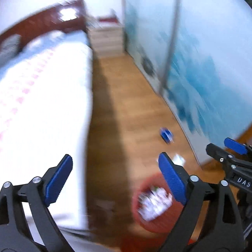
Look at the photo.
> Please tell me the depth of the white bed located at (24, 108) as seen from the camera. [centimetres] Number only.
30.0
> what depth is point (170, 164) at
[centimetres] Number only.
9.6
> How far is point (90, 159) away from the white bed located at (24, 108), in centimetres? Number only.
52.6
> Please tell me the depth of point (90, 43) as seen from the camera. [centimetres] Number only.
135.7
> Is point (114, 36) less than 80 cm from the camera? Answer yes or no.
No
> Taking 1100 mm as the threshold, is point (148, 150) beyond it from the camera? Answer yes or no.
No
